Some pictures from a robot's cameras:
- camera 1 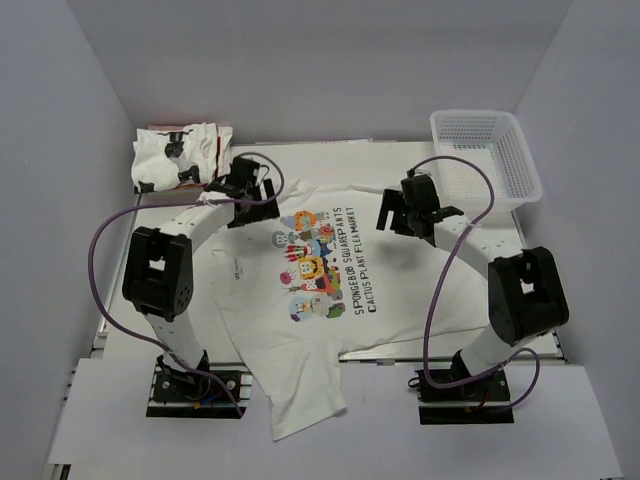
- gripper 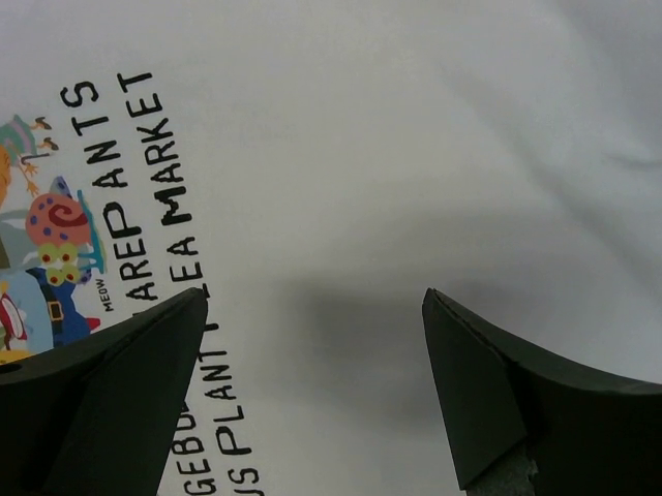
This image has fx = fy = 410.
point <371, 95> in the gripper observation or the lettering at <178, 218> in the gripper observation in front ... Point <371, 95> in the gripper observation.
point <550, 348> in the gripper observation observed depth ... 19.4 cm.
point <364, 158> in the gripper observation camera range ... 19.7 cm.
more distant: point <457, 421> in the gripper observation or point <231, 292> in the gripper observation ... Point <231, 292> in the gripper observation.
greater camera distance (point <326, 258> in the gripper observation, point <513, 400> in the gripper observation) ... Point <326, 258> in the gripper observation.
